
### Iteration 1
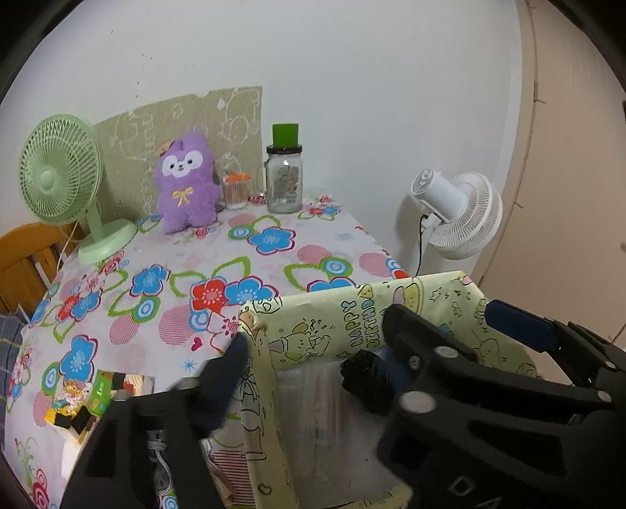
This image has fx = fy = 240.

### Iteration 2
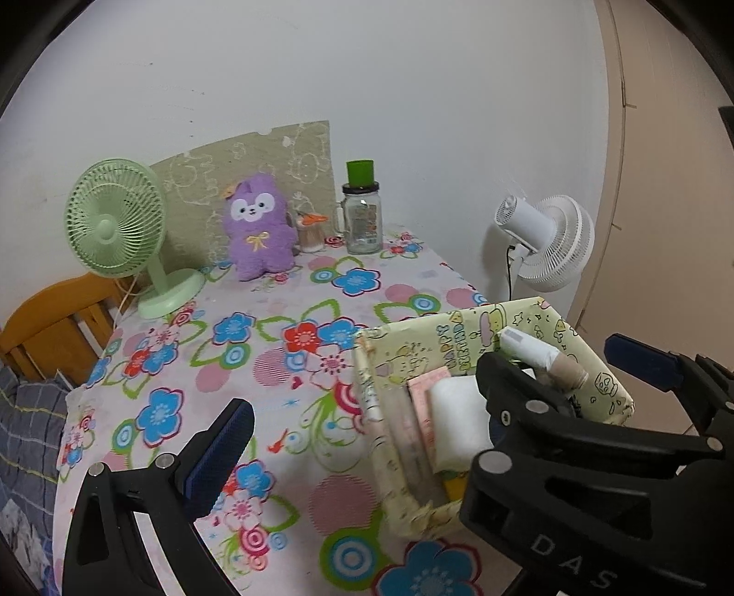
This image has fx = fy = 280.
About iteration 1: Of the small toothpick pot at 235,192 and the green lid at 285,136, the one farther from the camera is the small toothpick pot.
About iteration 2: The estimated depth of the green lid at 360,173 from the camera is 0.500 m.
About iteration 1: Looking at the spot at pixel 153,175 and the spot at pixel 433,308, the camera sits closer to the spot at pixel 433,308.
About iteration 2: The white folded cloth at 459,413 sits 0.182 m from the camera.
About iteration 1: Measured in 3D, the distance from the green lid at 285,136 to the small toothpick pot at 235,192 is 0.171 m.
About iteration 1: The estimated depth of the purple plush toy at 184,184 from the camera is 0.403 m.
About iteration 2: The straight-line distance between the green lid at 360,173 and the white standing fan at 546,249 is 0.516 m.
